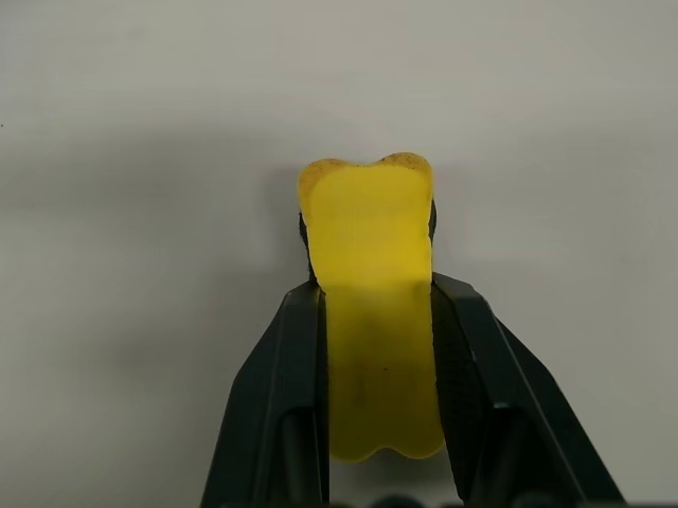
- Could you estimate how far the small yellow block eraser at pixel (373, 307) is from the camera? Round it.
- 9 cm from the camera.
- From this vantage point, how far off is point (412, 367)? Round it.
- Roughly 9 cm.
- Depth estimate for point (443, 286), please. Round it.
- Maybe 9 cm.
